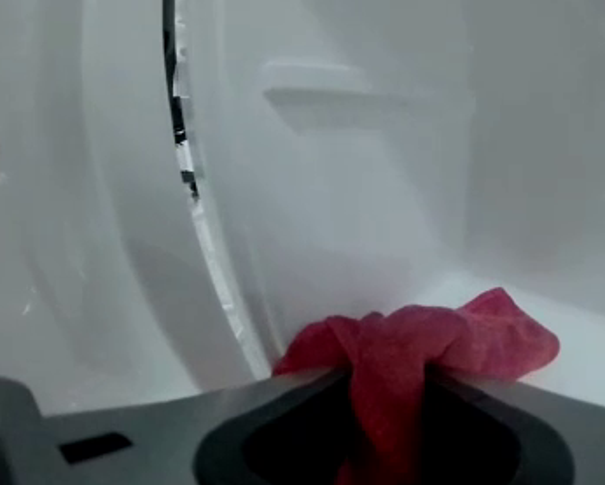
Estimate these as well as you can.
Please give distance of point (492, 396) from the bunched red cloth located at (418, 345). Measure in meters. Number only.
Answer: 0.035
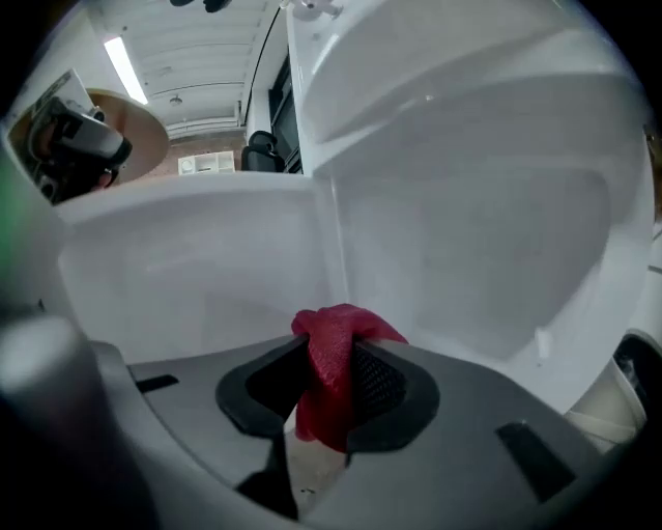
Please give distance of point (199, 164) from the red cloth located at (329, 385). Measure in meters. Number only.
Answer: 3.560
